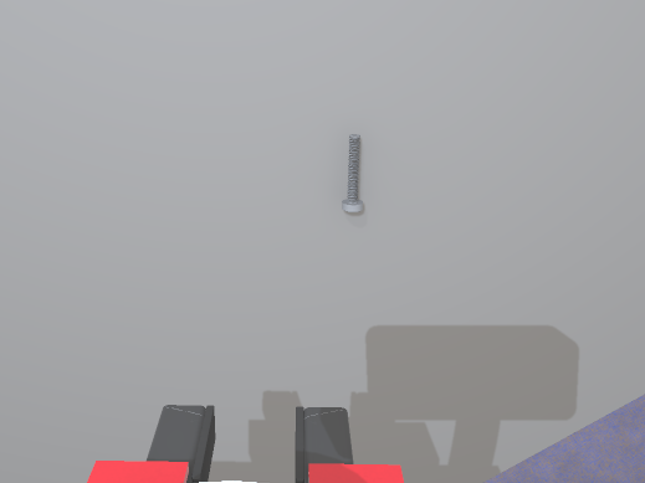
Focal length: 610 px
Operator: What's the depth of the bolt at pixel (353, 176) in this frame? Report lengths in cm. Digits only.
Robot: 26.8
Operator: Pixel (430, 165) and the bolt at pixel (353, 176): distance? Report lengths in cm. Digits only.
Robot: 3.5
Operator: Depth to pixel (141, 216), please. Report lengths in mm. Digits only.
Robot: 279
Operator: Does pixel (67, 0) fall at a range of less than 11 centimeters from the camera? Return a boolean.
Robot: False
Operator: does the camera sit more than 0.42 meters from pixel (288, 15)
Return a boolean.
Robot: False
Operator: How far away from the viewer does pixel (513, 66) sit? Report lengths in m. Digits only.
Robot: 0.260
